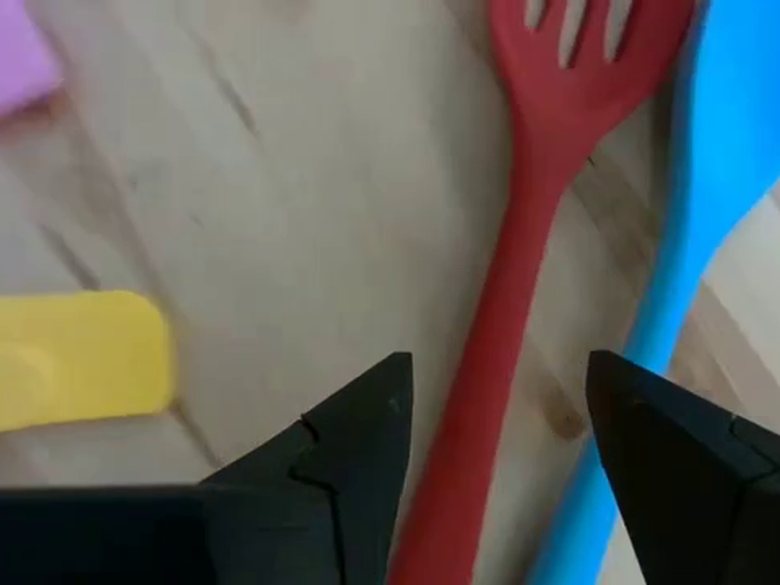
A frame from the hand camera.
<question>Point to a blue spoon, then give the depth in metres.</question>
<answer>(709, 244), 0.15 metres</answer>
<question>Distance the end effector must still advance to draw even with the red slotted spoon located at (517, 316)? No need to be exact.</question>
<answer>0.04 metres</answer>
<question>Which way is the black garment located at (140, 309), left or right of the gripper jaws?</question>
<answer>I don't see any black garment in this image.</answer>
